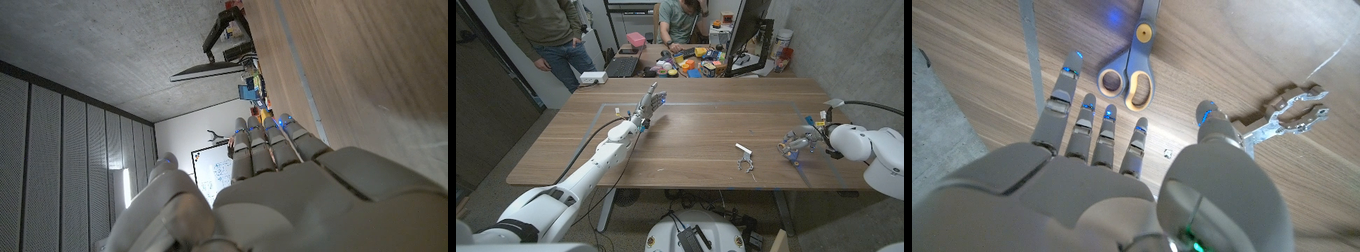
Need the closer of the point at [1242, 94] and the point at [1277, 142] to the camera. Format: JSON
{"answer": "point at [1242, 94]"}
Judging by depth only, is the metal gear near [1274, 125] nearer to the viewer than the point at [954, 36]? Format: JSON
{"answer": true}
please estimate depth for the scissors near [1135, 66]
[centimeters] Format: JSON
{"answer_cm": 19.6}
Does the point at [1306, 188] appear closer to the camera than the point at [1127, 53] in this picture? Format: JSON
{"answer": false}
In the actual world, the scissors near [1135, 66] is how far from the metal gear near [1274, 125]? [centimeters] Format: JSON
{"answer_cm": 19.1}
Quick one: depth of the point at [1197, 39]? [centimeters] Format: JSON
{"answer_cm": 17.1}
